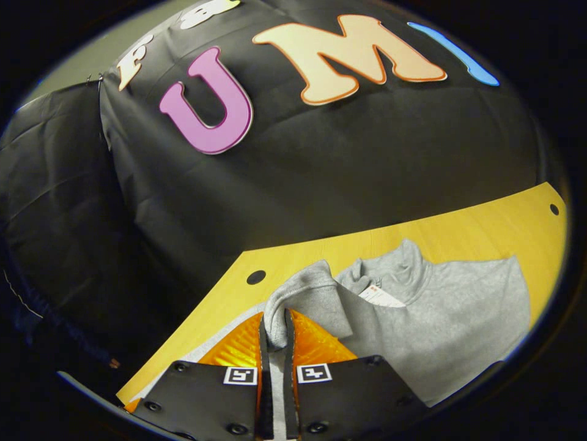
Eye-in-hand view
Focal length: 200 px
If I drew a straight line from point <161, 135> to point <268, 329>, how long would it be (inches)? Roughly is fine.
25

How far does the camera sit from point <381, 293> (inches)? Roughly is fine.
11

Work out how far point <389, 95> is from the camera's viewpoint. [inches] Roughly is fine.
11

